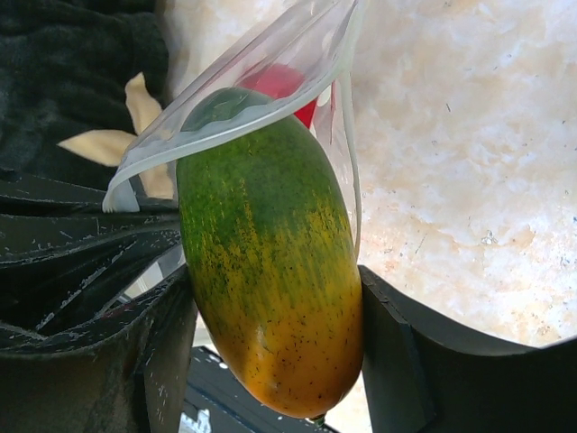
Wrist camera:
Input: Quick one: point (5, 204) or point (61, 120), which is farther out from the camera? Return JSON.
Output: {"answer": "point (61, 120)"}
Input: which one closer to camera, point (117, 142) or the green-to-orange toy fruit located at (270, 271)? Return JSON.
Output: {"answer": "green-to-orange toy fruit located at (270, 271)"}
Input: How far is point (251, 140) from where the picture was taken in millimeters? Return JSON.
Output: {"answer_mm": 109}
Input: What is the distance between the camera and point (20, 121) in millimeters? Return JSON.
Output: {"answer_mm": 328}
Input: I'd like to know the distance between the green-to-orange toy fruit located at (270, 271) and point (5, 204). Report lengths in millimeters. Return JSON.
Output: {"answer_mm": 88}
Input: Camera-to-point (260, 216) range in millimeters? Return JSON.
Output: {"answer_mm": 102}
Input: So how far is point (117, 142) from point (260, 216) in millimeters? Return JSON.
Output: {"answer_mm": 332}
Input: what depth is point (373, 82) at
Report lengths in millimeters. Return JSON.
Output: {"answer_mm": 325}
